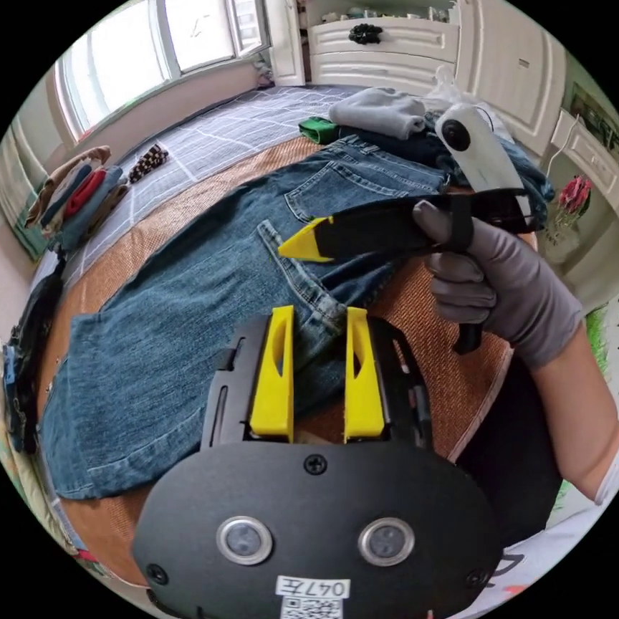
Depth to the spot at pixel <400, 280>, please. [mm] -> 269 mm
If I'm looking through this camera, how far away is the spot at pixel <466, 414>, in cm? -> 18.9 cm
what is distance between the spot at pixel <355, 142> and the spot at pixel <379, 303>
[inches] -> 18.8 in
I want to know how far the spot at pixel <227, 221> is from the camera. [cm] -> 33.6 cm
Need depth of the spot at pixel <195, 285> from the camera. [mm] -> 282 mm
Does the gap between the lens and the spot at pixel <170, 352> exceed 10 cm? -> yes
